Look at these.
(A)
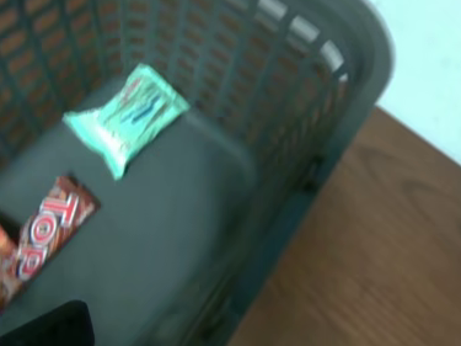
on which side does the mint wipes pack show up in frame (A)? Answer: left
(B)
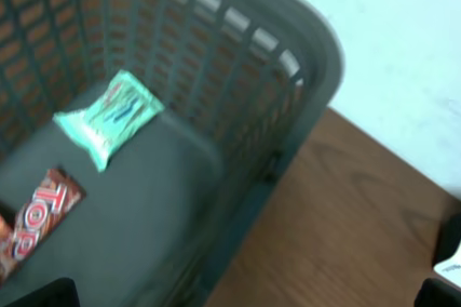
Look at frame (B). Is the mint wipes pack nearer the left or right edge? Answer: left
